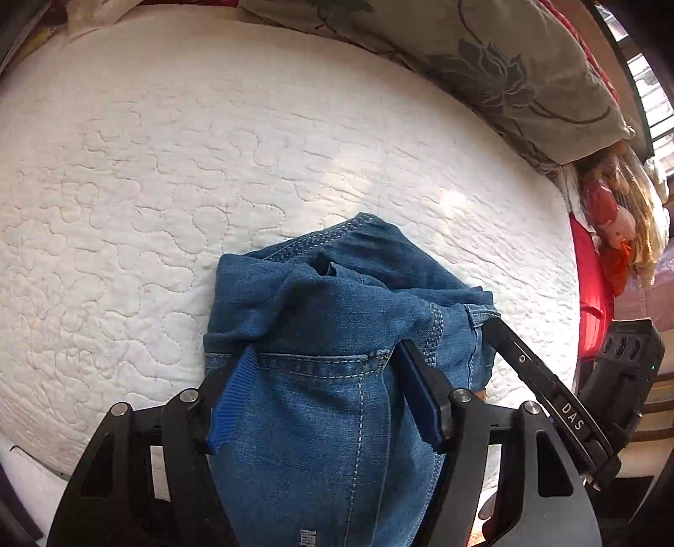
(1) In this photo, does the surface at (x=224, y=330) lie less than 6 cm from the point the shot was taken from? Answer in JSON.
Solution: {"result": false}
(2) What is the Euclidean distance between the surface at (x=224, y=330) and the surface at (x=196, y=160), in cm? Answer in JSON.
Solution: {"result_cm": 10.9}
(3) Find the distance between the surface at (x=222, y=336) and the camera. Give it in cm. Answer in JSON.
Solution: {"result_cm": 10.8}
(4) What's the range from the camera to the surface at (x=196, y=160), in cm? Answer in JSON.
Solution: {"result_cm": 13.9}
